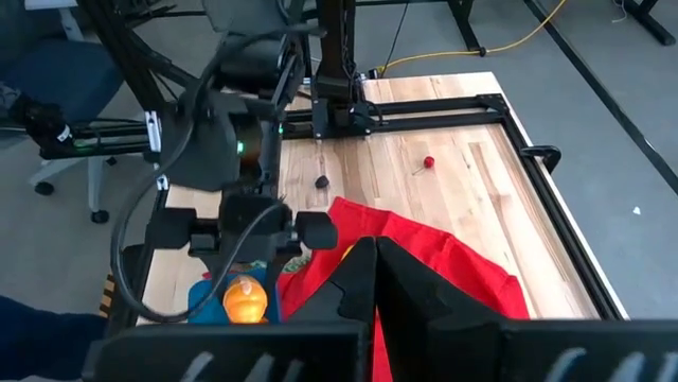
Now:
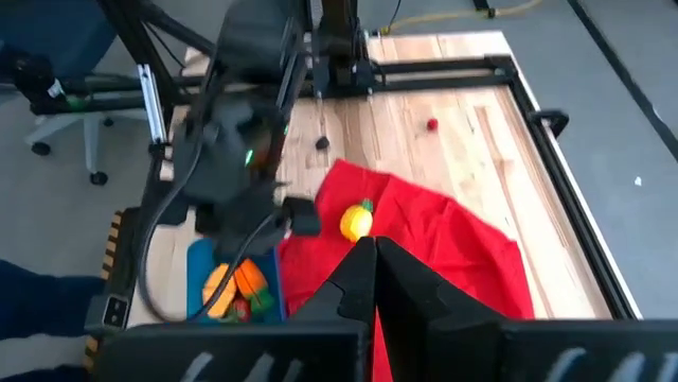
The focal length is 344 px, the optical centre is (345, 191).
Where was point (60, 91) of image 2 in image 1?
[69, 135]
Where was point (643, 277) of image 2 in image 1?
[651, 309]
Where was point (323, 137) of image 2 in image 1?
[323, 176]
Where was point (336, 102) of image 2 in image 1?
[335, 142]
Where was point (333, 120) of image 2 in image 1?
[332, 159]
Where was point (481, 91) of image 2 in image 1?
[475, 129]
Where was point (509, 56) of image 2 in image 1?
[499, 95]
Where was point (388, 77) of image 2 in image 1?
[384, 118]
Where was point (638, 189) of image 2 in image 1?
[636, 220]
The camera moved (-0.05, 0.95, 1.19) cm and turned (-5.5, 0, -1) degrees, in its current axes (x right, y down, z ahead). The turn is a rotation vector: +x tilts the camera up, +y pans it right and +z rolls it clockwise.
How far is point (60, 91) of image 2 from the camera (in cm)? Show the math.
Same point in image 1: (69, 135)
Lens distortion: small
Without the rotation = (69, 135) rotated by (5.5, 0, 1) degrees = (64, 95)
Parallax in x = 64 - 60 = 4 px, too small to triangulate
Depth by eye ≈ 70.2 cm
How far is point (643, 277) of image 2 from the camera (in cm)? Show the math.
Same point in image 1: (651, 309)
Lens distortion: small
Without the rotation = (651, 309) rotated by (5.5, 0, 1) degrees = (641, 278)
Parallax in x = 641 - 643 = -2 px, too small to triangulate
Depth by eye ≈ 141.7 cm
